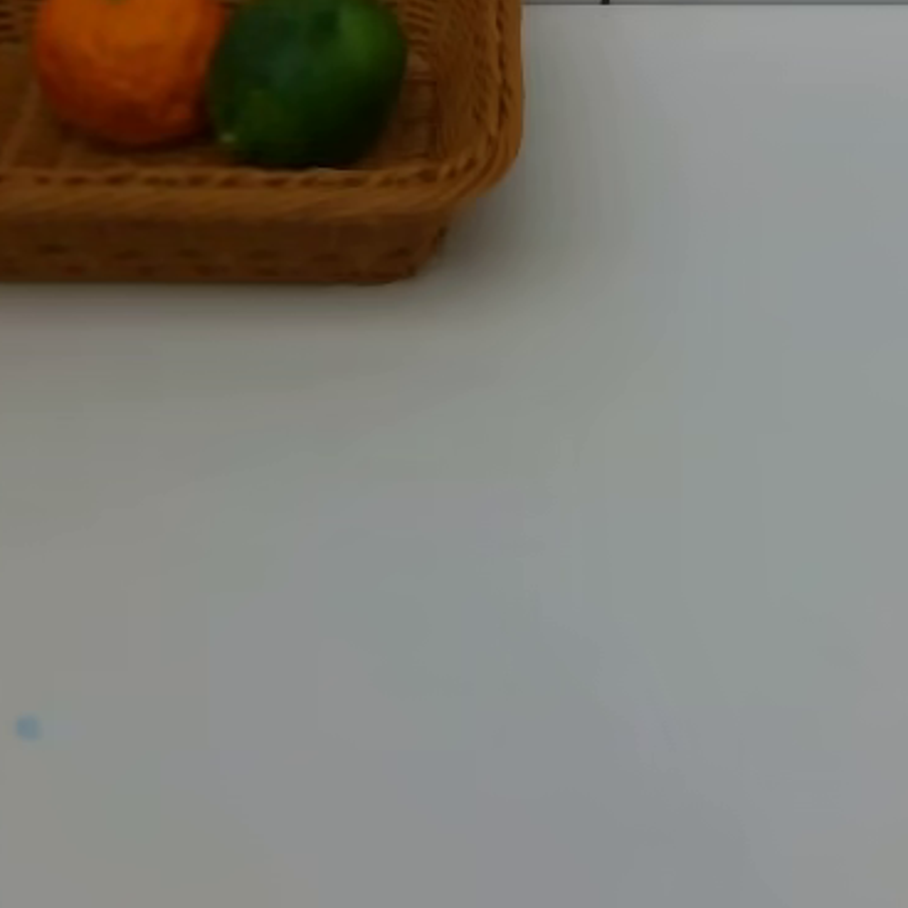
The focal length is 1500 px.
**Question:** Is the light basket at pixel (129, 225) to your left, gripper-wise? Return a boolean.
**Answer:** true

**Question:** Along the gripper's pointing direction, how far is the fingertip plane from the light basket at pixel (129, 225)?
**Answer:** about 16 inches

